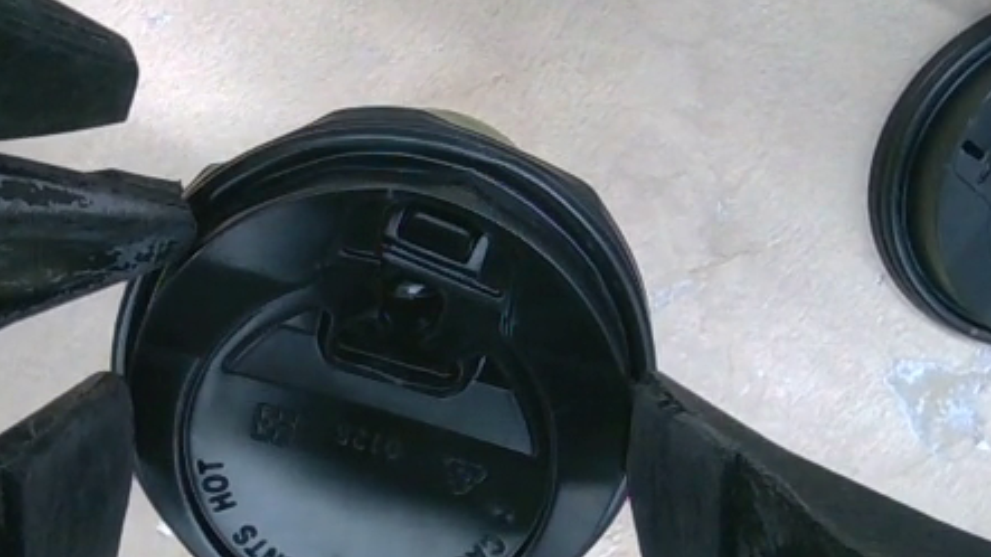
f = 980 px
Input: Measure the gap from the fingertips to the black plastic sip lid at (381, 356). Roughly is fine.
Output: 7mm.
